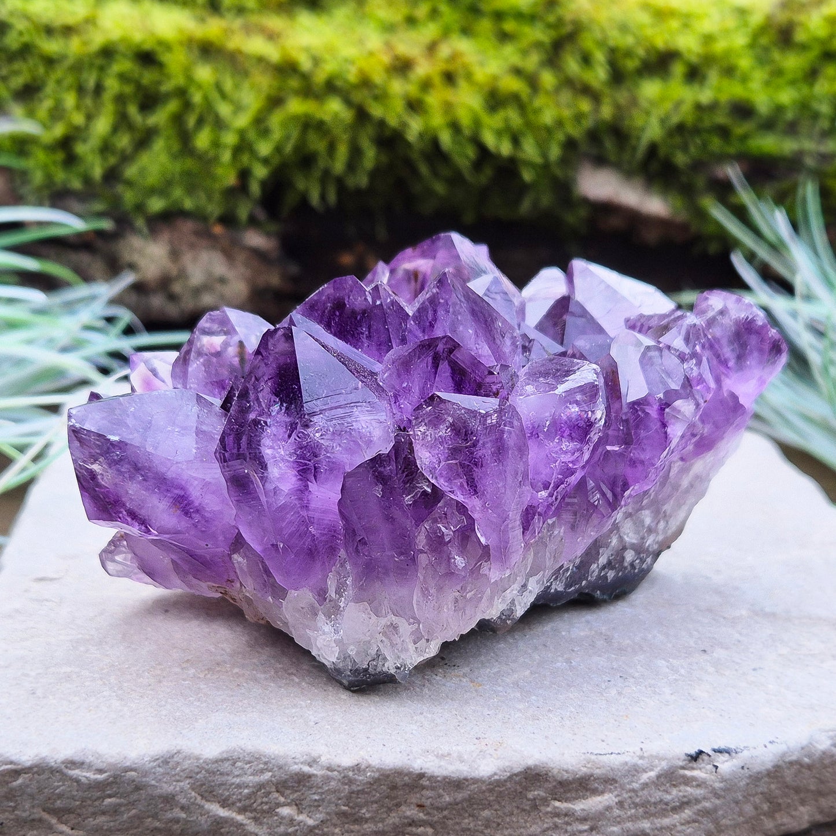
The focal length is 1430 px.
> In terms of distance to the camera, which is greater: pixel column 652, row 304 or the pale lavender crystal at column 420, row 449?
pixel column 652, row 304
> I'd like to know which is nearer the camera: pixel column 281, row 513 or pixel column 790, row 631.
pixel column 281, row 513
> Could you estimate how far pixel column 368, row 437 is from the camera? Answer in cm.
20.5 cm
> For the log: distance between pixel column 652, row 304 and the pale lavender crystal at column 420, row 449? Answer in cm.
6.9 cm
